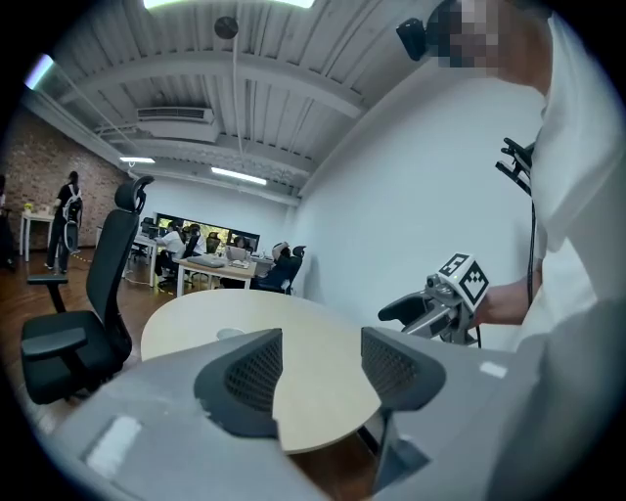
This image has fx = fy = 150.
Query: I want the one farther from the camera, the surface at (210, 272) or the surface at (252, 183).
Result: surface at (252, 183)
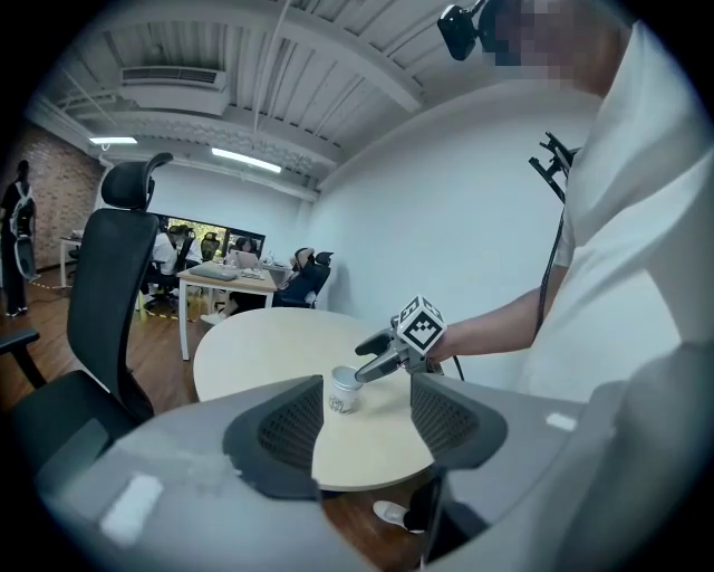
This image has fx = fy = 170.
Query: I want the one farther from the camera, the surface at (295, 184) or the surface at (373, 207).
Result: surface at (295, 184)
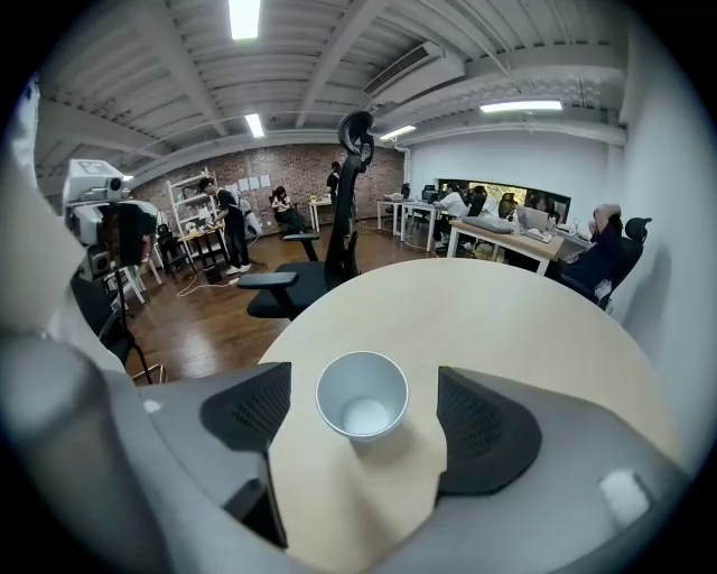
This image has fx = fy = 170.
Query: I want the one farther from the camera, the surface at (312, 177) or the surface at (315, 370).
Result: surface at (312, 177)
